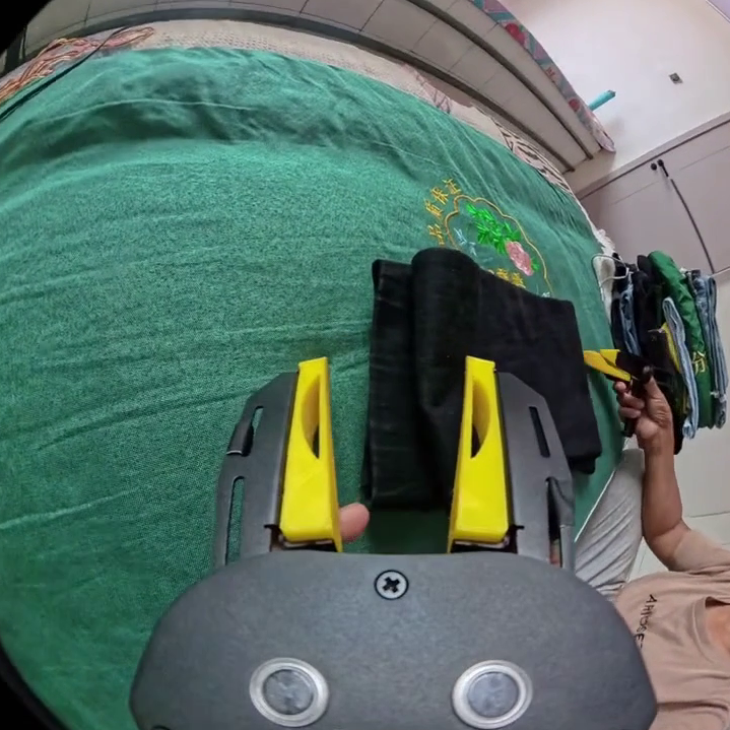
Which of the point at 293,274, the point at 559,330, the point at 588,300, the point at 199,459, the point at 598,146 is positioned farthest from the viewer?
the point at 598,146

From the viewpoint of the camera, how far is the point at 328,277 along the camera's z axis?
27.2 cm

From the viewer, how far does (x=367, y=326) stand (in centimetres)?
27.8

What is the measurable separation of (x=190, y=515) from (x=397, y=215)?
38.7cm

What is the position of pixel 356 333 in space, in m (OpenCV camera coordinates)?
(-0.008, -0.030, 0.272)

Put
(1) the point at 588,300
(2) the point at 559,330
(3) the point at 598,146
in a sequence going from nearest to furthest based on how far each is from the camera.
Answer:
(2) the point at 559,330, (1) the point at 588,300, (3) the point at 598,146

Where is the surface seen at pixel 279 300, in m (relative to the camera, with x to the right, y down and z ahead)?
(-0.076, -0.057, 0.244)

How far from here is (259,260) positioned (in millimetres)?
243

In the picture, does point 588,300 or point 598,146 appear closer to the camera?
point 588,300

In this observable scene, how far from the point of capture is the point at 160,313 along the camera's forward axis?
0.195m

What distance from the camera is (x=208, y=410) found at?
0.647 feet

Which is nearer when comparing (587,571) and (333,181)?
(333,181)

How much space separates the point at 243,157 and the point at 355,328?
248 mm

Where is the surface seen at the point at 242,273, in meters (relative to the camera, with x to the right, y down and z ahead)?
(-0.109, -0.079, 0.234)

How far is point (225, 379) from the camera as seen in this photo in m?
0.209

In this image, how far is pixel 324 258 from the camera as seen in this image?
274 mm

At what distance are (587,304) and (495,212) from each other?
41.6 centimetres

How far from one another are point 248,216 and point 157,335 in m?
0.141

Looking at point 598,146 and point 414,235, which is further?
point 598,146

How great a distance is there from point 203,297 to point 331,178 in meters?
0.220

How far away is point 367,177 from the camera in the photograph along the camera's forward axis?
0.342 meters

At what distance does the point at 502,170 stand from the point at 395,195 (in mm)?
432

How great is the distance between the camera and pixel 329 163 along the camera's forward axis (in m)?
0.321
